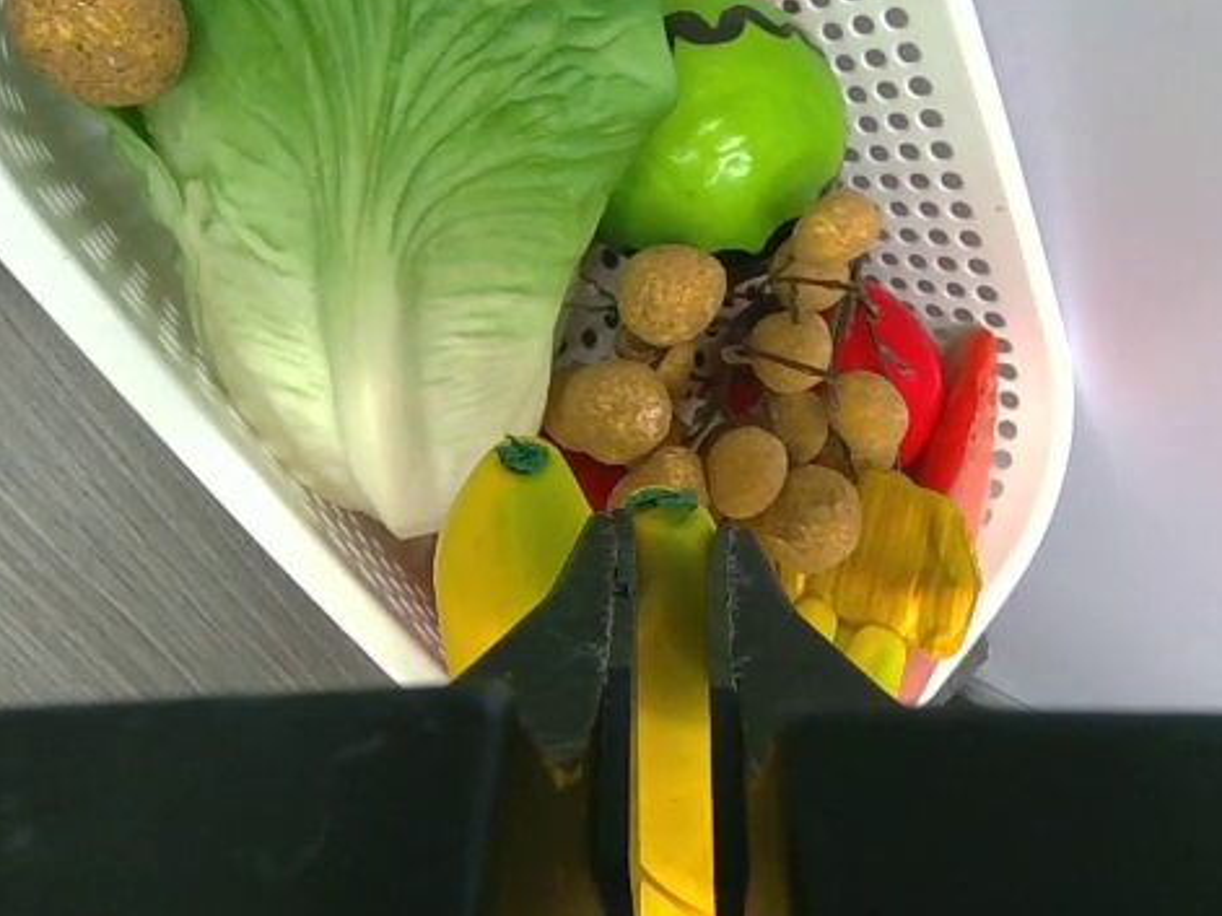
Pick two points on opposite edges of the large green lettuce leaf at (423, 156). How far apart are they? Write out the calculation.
Actual span ~ 10.7 cm
Opposite edges: (140, 186), (651, 132)
Apparent span = sqrt((651 - 140)**2 + (186 - 132)**2) = 514 px
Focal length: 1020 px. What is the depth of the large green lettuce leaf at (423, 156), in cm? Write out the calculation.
Depth = focal length * actual span / apparent span = 1020 * 10.7 / 514 = 21.2 cm
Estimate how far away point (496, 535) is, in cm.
15.7
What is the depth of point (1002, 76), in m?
0.320
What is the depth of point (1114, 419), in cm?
37.4
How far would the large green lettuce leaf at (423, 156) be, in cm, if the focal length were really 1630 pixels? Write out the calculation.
Depth = focal length * actual span / apparent span = 1630 * 10.7 / 514 = 33.9 cm
